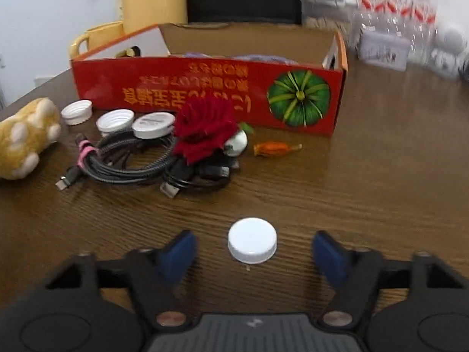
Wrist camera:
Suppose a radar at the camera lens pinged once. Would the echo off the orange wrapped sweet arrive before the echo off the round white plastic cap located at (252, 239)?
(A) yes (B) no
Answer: (B)
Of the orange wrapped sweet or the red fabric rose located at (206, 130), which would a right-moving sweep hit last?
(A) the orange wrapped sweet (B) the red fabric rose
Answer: (A)
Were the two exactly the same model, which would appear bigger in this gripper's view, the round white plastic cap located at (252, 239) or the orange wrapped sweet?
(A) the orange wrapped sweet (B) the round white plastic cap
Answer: (B)
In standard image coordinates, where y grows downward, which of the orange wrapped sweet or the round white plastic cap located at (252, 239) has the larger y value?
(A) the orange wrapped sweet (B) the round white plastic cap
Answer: (B)
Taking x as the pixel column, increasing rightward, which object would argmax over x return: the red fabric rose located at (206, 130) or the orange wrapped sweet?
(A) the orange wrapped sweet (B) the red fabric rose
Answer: (A)
